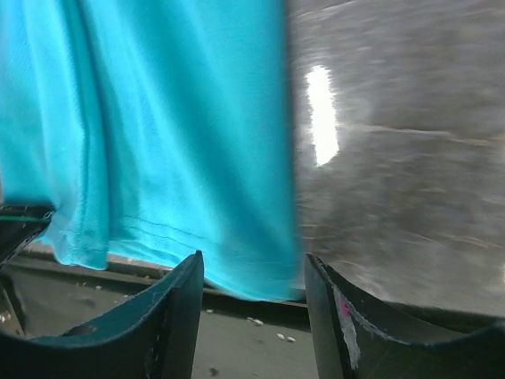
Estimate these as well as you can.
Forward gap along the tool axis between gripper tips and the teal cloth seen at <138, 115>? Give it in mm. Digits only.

67

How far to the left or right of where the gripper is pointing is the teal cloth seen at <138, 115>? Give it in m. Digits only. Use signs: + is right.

-0.057

